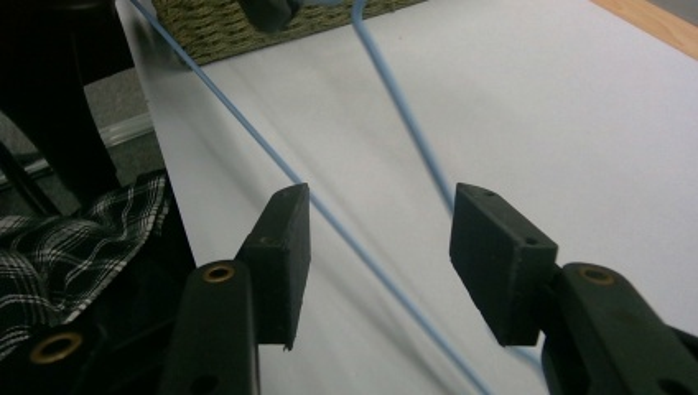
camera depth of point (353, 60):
36.7 cm
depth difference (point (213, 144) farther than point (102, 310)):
5.2 cm
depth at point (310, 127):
31.8 cm
